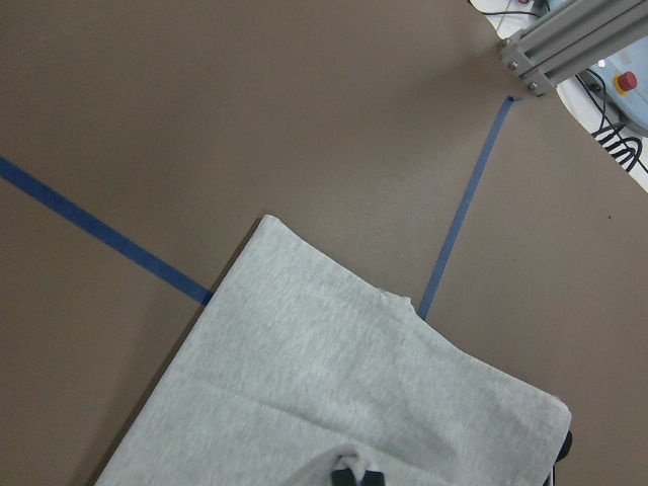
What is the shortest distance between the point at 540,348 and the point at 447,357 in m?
0.117

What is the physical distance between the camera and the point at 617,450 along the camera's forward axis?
18.68 inches

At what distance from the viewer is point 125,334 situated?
0.940ft

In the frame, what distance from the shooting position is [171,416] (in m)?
0.289

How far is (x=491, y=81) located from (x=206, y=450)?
1.437 feet

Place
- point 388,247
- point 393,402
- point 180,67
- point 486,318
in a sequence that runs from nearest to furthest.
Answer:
point 180,67
point 393,402
point 388,247
point 486,318

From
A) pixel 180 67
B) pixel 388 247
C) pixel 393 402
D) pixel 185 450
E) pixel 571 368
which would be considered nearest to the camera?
pixel 185 450

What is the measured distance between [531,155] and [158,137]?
0.379 metres

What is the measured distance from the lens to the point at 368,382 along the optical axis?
0.357m

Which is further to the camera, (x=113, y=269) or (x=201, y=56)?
(x=201, y=56)

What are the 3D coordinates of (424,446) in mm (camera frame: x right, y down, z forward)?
(78, 157, 369)

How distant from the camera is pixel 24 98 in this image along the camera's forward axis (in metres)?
0.287

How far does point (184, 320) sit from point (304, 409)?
0.342 feet

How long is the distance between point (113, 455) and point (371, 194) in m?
0.259

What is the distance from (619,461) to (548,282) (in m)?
0.195

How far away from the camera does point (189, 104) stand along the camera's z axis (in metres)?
0.336

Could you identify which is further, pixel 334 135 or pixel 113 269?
pixel 334 135

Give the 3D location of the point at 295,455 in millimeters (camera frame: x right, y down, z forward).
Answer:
(-20, 143, 321)

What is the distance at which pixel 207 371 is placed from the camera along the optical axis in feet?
0.997

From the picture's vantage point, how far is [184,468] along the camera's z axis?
0.942ft

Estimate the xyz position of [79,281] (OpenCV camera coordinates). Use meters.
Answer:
(-0.146, 0.022, 0.281)

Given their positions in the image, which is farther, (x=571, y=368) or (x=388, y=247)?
(x=571, y=368)

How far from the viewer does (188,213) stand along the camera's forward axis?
0.319 meters
